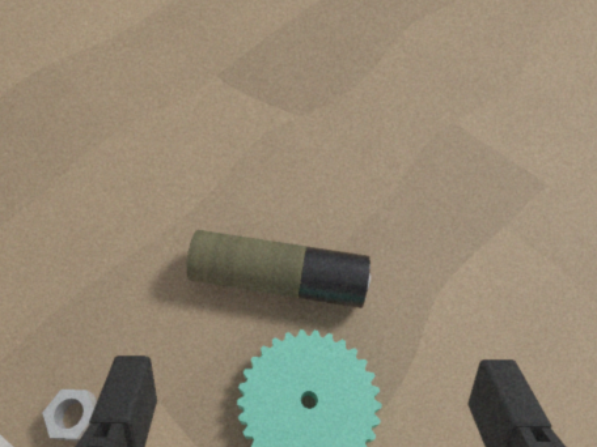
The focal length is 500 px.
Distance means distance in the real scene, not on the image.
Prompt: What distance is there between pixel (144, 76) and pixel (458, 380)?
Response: approx. 21.1 cm

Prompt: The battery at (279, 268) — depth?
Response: approx. 18.8 cm

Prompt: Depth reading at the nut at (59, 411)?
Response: approx. 17.4 cm

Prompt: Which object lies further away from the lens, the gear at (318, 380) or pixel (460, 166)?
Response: pixel (460, 166)

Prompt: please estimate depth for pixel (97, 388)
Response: approx. 18.3 cm

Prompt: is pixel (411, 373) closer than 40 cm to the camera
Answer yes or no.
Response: yes

